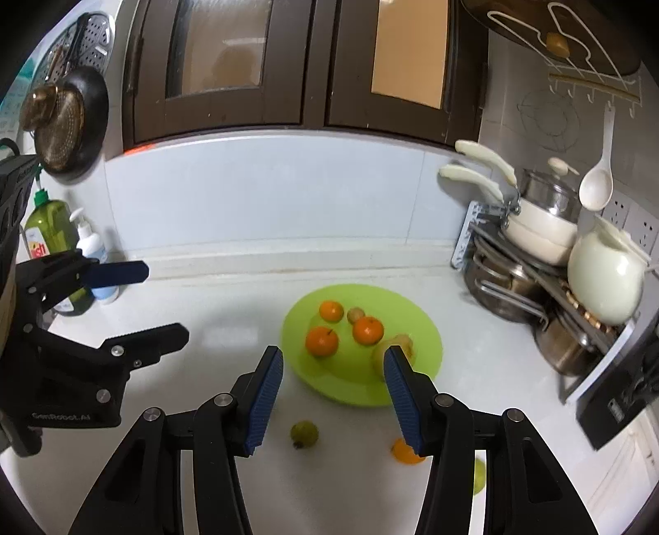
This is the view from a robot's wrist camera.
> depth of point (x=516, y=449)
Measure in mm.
48
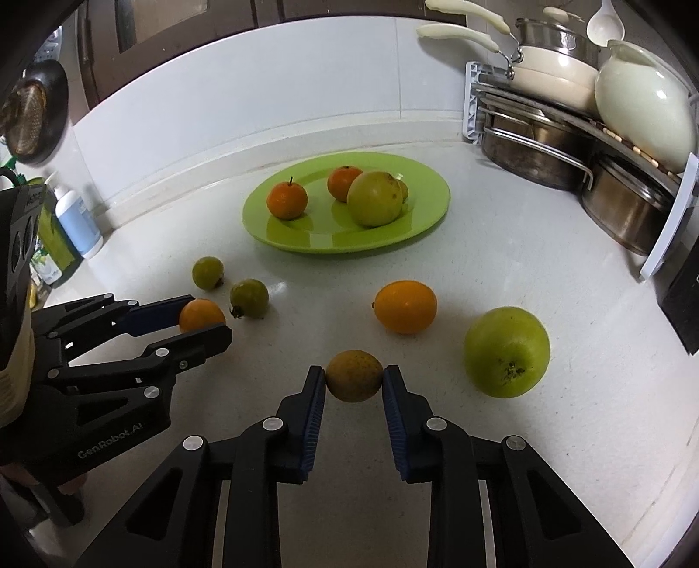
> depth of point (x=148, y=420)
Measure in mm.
69
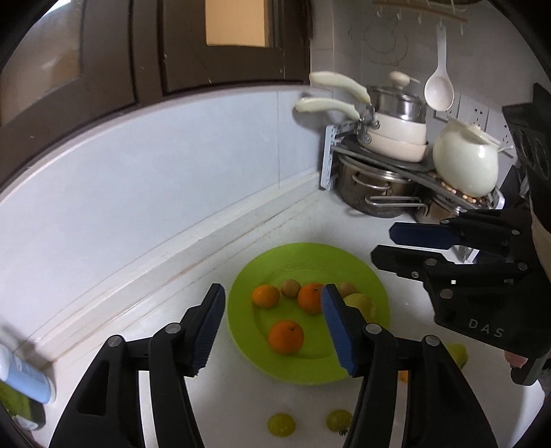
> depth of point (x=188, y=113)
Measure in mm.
227
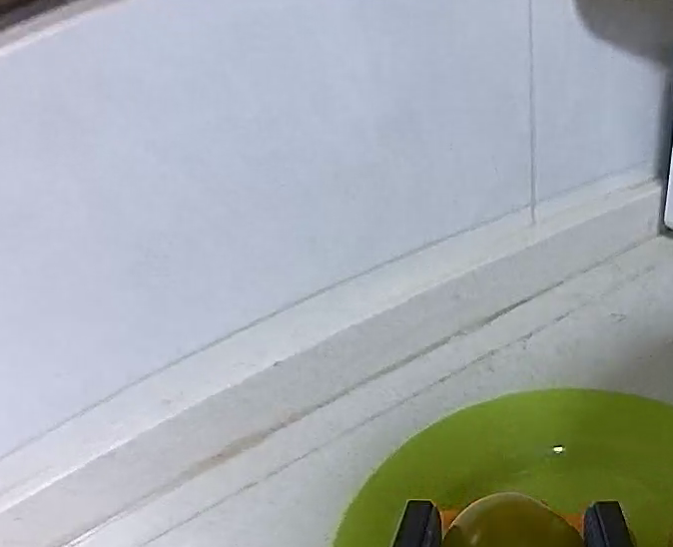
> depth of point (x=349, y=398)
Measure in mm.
366
